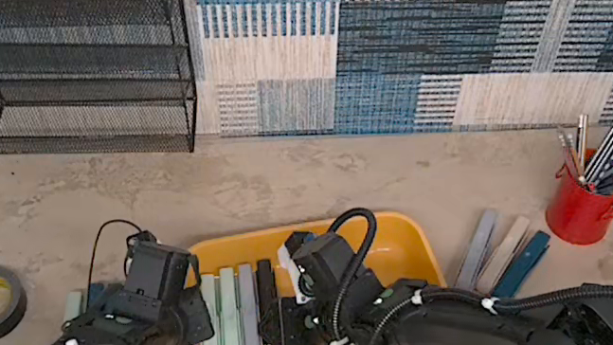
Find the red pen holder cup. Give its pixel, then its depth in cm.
(576, 213), 105.1 cm
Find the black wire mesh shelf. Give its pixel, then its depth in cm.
(41, 45), 111.9 cm
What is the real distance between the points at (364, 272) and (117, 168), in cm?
57.3
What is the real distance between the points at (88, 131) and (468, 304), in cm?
81.1
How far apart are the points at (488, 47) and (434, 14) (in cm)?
11.1
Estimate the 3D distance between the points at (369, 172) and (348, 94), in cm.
13.7
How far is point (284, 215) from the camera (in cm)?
112.9
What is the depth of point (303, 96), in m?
1.211
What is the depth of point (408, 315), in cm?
69.3
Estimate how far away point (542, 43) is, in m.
1.140
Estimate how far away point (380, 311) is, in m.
0.726
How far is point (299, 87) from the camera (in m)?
1.199
